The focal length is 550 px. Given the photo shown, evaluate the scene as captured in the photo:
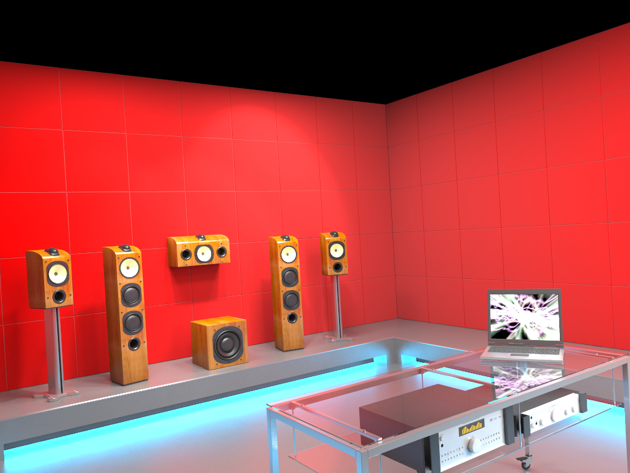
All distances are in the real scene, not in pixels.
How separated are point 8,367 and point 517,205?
4443 millimetres

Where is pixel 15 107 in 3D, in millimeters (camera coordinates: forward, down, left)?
(4201, -992, 2309)

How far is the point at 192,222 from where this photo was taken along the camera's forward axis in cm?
499

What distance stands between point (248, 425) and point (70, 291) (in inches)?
62.6

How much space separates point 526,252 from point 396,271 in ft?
5.71

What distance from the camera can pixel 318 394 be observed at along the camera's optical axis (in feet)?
6.85

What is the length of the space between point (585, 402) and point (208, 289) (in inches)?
138

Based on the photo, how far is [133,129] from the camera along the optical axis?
471 centimetres

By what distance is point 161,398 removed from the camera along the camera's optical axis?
3988mm

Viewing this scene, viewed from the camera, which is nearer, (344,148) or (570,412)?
(570,412)

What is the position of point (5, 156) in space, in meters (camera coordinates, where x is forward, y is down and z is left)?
(4.15, -0.61, 2.36)

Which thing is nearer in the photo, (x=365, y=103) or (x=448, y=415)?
(x=448, y=415)

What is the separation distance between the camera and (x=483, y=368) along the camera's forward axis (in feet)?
7.60

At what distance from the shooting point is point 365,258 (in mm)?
6136

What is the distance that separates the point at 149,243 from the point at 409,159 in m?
2.98

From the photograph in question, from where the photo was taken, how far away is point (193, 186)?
5.00 metres

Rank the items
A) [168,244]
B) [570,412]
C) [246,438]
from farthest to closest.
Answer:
[168,244] → [246,438] → [570,412]

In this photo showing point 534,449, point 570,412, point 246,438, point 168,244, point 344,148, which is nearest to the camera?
point 570,412

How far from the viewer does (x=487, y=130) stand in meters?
5.21

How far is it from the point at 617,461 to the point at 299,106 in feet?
13.7

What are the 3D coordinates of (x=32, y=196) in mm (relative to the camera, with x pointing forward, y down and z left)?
(4250, -309, 2202)

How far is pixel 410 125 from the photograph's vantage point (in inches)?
238

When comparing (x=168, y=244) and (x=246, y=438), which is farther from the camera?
(x=168, y=244)
